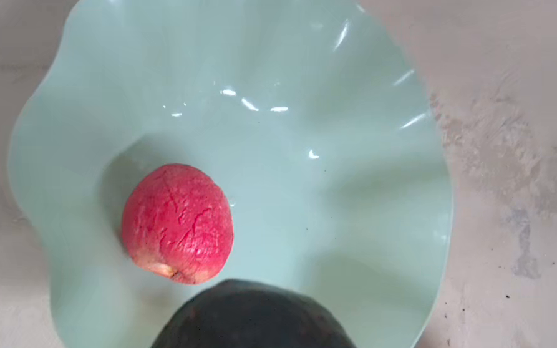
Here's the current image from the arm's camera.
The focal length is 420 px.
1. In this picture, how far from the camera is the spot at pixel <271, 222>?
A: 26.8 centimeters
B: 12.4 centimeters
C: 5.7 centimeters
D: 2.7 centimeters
A: 26.8 centimeters
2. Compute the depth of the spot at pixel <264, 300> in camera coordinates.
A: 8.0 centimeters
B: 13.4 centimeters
A: 8.0 centimeters
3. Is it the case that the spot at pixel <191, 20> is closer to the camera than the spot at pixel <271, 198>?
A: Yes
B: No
A: Yes
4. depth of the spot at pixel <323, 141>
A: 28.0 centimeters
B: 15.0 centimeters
A: 28.0 centimeters
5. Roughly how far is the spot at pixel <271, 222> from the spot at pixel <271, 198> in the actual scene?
1.5 centimeters
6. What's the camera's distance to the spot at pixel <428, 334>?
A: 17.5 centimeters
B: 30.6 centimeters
B: 30.6 centimeters
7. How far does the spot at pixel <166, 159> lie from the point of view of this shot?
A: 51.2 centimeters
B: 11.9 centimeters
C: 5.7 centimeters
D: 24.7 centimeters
D: 24.7 centimeters
